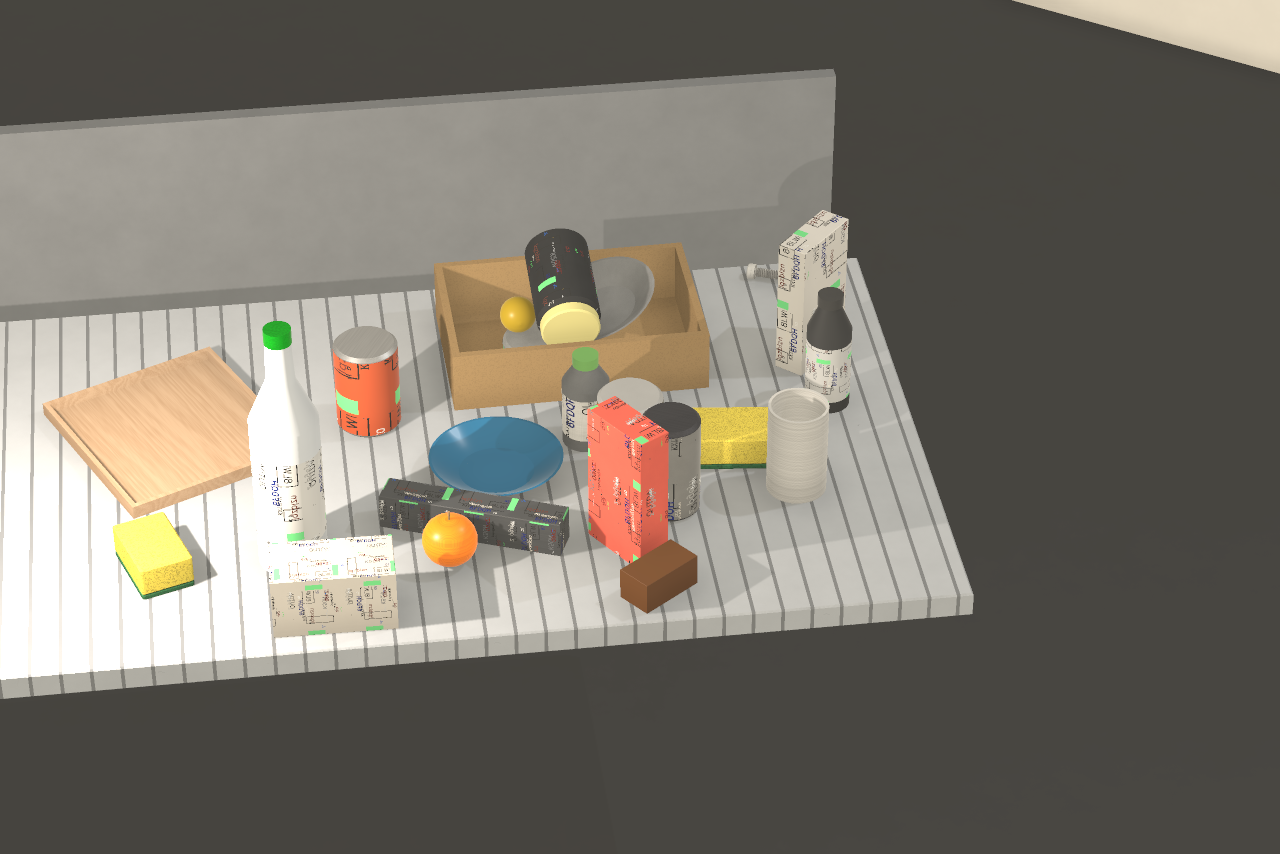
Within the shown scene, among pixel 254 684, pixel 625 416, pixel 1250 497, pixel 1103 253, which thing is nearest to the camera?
pixel 625 416

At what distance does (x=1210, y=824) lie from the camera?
4450 mm

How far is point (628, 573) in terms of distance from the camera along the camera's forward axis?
3648mm

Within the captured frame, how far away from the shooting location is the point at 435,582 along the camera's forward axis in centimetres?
369.6

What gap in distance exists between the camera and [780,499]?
3.81 metres

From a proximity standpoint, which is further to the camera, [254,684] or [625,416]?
[254,684]

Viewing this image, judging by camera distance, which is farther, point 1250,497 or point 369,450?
point 1250,497

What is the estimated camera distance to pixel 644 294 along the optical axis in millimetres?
4008

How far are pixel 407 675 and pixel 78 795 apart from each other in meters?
0.49

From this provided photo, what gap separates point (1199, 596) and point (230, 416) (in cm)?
157.3

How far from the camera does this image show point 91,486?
383.7cm

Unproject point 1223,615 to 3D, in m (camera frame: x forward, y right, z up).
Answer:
(4.801, 0.823, -0.266)

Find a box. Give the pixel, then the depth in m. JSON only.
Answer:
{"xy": [627, 479], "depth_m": 3.658}

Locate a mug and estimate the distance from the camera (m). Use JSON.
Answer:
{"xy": [797, 445], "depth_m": 3.764}

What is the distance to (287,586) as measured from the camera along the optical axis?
3580 mm

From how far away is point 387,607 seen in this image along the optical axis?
361.3 cm

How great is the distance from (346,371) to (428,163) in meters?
0.53

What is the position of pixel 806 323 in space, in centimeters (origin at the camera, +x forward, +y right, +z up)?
(397.6, 19.4, 12.1)

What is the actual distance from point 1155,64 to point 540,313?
2.42 metres
